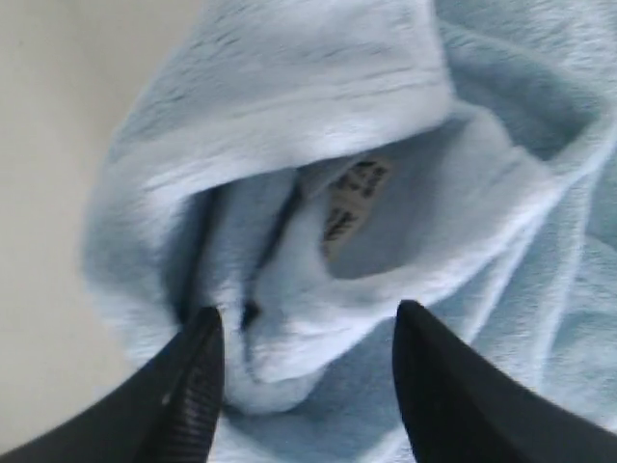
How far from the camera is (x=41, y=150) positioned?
275 millimetres

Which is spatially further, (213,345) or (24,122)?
(24,122)

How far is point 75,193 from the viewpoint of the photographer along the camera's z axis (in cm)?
27.4

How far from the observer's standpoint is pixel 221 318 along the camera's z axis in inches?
4.53

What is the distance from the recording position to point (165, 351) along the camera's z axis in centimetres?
9.3

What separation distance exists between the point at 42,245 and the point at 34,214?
0.019 meters

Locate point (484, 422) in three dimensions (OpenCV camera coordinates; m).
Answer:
(0.025, 0.030, 0.069)

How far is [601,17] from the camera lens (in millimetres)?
192

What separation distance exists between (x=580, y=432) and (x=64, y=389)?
0.998 ft

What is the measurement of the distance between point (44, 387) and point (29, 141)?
150 millimetres

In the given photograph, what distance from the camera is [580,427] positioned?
67mm

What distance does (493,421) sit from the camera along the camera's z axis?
0.069m

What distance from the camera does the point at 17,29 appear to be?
0.879 ft

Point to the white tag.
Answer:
[353,199]

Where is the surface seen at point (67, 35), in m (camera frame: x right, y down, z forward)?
(-0.130, -0.095, 0.262)

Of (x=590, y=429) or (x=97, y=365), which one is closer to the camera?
(x=590, y=429)

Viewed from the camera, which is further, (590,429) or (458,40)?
(458,40)

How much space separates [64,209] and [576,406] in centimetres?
27.1
